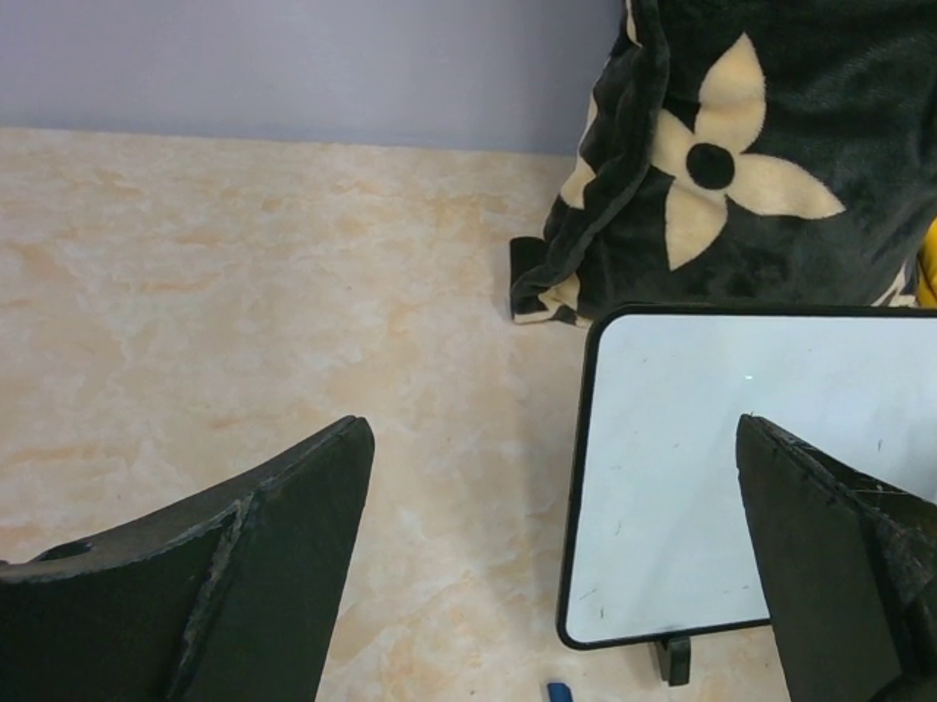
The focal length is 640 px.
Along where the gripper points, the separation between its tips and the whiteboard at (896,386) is twelve centimetres.
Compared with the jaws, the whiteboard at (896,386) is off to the right.
